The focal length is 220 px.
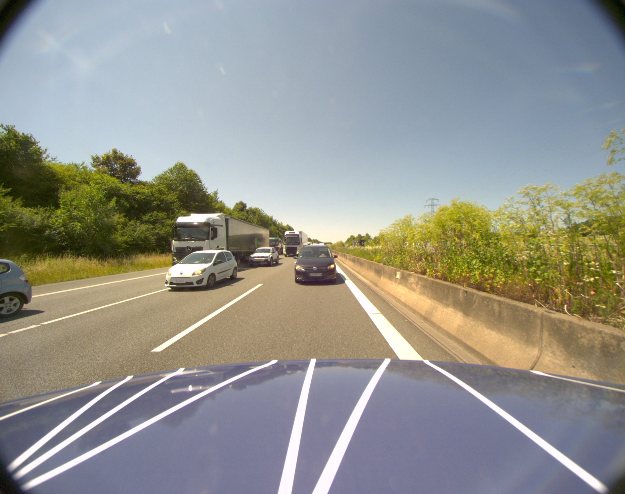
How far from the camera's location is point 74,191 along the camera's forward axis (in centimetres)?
1972

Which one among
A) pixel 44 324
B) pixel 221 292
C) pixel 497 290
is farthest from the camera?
pixel 221 292

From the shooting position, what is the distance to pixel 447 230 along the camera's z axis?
4.71m

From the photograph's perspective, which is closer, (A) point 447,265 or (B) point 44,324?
(A) point 447,265

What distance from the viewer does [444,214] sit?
17.4 ft

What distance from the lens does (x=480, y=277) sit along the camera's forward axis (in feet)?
11.7

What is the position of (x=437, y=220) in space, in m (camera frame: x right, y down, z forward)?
(2.87, -0.67, 5.09)

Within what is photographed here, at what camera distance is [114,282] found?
11.3 meters

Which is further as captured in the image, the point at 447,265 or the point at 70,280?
the point at 70,280

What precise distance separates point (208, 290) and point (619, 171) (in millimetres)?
9574

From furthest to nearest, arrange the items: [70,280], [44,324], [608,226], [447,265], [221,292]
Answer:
[70,280]
[221,292]
[44,324]
[447,265]
[608,226]

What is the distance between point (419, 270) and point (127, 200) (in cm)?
2951

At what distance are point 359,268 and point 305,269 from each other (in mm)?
5168

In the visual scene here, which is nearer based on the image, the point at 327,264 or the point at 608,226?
the point at 608,226

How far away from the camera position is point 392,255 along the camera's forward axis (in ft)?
24.6

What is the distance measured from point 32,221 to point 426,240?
931 inches

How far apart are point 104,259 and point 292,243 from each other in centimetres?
1993

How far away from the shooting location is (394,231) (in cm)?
725

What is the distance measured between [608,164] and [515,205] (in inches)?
36.9

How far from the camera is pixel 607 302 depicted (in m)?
2.14

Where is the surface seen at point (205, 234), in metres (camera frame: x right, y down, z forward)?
(-7.68, -1.07, 15.61)

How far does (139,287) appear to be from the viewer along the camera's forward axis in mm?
9899

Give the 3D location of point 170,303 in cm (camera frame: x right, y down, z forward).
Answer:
(-446, 168, 683)
